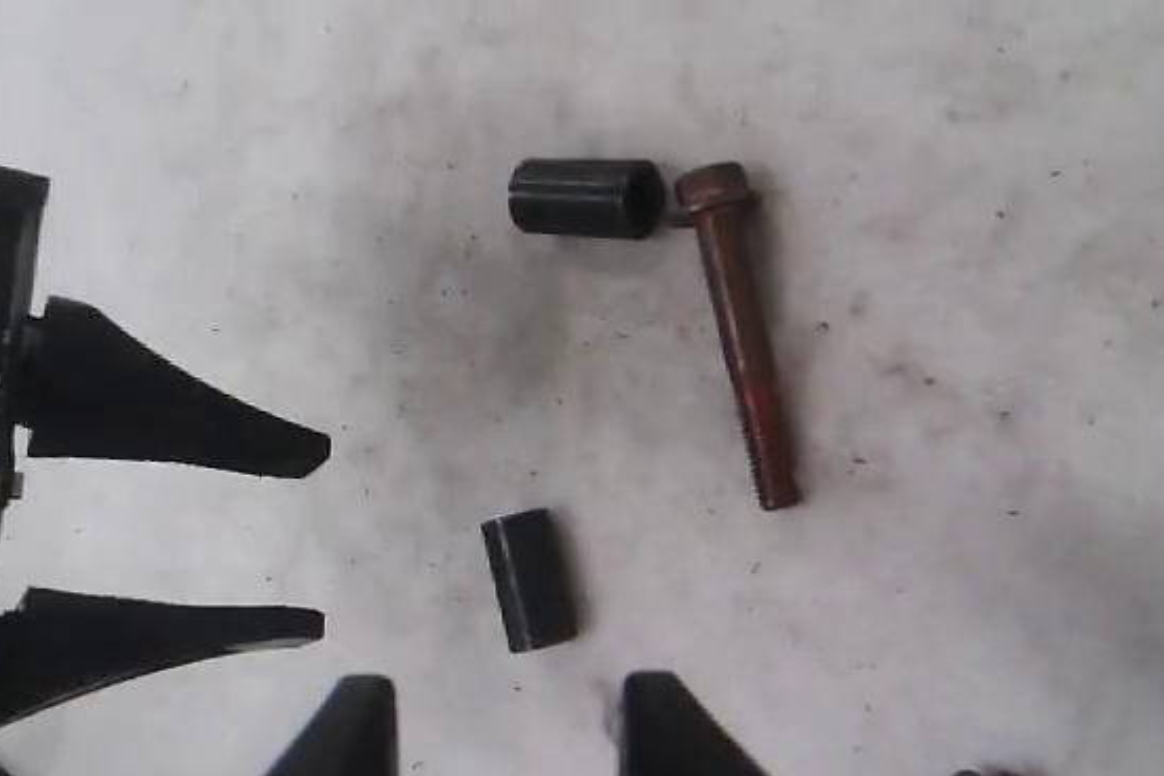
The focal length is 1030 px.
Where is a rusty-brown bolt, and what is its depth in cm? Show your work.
Position in the image: (715, 199)
Opposite edges: (710, 165), (778, 508)
Size in pixels = sqrt((778 - 710)^2 + (508 - 165)^2) = 350 px
Actual size ≈ 7.3 cm
Depth = focal length * actual size / size in pixels = 1030 * 7.3 / 350 = 21.5 cm
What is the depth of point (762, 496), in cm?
22.0
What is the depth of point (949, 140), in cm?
19.9
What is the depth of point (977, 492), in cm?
20.1
